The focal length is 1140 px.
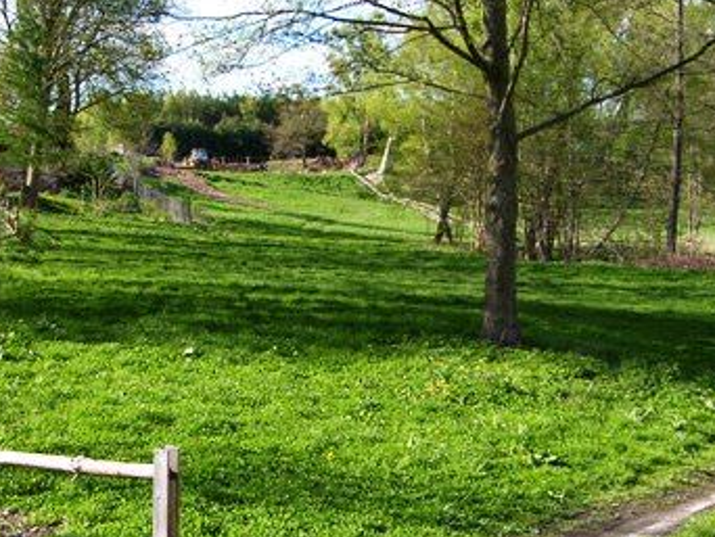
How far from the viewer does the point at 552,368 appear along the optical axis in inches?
576

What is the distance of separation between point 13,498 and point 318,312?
9.97 m

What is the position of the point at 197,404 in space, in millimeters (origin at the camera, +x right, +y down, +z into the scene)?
(-1636, 1389, 11482)

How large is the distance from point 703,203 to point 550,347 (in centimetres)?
3185

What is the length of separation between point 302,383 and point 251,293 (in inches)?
272

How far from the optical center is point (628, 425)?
40.7 ft

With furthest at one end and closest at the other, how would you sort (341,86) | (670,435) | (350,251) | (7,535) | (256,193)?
(256,193), (350,251), (341,86), (670,435), (7,535)

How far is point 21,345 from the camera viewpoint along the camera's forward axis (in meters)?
13.5

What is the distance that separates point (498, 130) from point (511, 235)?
4.69ft

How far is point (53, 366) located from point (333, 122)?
37.3 metres

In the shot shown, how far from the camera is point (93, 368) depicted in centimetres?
1274

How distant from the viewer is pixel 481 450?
10758mm

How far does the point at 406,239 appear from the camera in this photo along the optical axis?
41.6 metres

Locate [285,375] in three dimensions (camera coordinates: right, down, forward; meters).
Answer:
(-0.85, 1.25, 13.25)

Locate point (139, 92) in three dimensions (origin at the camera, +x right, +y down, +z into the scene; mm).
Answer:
(-7667, -6150, 39650)

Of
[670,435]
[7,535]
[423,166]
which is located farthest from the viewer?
[423,166]

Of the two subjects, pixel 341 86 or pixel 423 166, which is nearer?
pixel 341 86

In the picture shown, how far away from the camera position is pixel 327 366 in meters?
13.9

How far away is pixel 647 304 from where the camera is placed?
75.9ft

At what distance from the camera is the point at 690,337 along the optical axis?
18.7 metres

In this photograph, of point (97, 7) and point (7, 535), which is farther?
point (97, 7)

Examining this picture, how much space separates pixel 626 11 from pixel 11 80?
18180 mm

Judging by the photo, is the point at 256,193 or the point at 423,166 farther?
the point at 256,193
